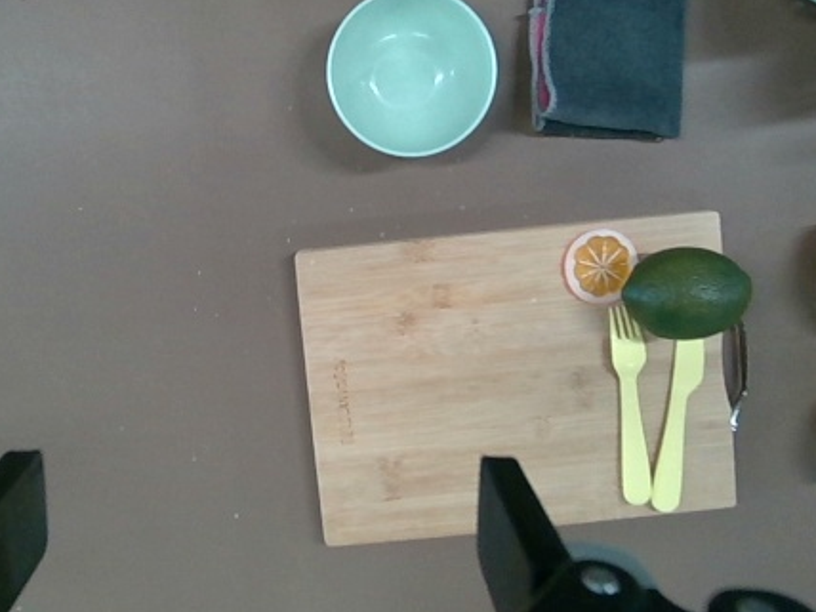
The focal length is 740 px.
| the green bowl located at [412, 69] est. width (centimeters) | 12.0 |
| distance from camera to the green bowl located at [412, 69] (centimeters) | 55.9 |
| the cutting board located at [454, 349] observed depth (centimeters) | 57.2 |
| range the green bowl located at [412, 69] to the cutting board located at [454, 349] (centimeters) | 21.8 |
